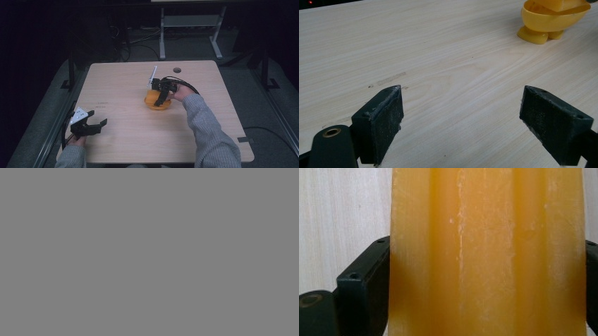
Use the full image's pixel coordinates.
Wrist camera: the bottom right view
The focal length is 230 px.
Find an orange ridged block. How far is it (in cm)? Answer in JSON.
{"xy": [487, 226], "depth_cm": 7.7}
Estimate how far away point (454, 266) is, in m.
0.077
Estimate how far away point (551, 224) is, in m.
0.076
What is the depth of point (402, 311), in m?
0.077
